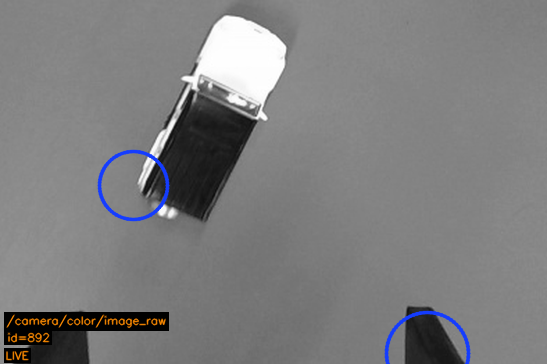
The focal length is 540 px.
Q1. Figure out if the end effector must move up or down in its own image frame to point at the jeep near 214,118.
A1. up

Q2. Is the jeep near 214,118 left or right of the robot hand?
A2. left

